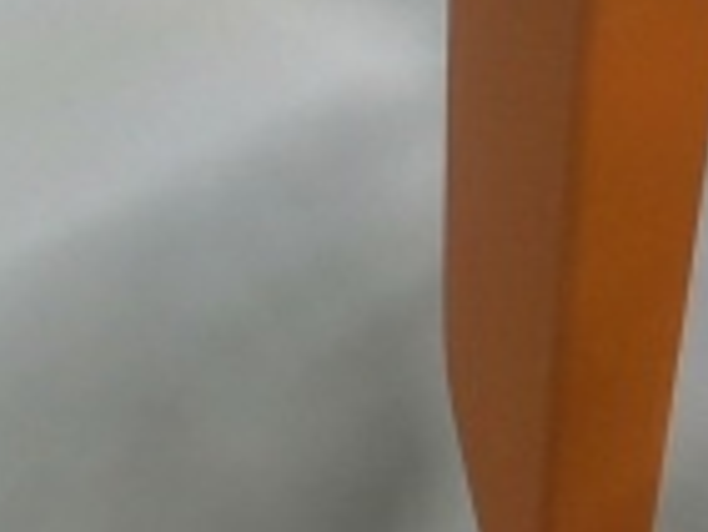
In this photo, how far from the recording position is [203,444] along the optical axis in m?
0.231

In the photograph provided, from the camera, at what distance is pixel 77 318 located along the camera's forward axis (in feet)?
0.824

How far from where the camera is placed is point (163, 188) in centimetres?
28.7

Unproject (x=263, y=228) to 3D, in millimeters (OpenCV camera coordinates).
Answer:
(-24, -10, 281)

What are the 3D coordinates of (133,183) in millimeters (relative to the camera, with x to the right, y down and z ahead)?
(-60, -22, 286)

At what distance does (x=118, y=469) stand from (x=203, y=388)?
0.028 meters

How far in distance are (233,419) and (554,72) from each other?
158mm

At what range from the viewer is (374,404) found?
0.804ft

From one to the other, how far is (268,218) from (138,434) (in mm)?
75

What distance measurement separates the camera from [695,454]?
0.808ft

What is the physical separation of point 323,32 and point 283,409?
15.0 centimetres

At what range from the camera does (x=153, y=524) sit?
0.216 metres

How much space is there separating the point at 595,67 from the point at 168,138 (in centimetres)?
22.9

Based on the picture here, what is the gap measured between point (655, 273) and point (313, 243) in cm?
18.7

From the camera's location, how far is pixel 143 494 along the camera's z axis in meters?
0.220

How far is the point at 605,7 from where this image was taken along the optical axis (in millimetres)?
83

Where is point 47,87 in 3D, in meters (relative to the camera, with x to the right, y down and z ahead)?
(-0.091, -0.053, 0.311)

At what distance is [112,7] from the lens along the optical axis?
1.131ft
